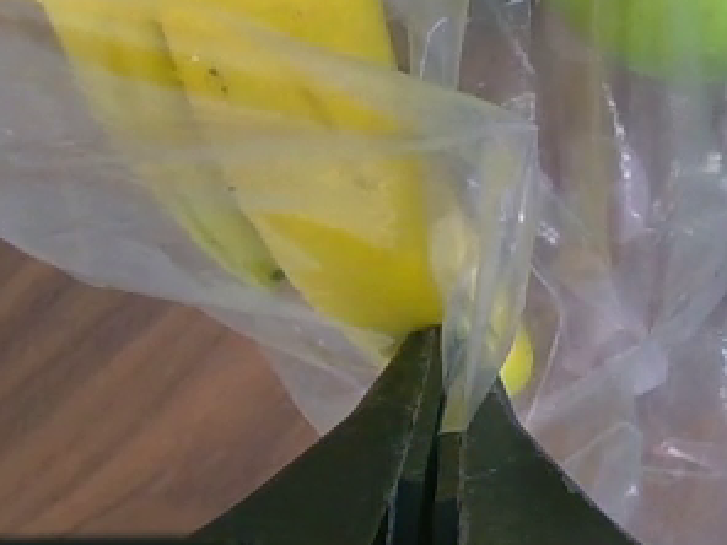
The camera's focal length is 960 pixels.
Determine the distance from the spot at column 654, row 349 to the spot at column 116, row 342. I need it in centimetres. 12.5 cm.
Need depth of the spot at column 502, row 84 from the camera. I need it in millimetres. 186 mm.
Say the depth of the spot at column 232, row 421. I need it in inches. 9.5 in.
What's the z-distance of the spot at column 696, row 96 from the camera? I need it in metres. 0.181 m.
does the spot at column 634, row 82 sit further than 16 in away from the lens No.
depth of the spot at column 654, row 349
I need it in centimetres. 22.5 cm.
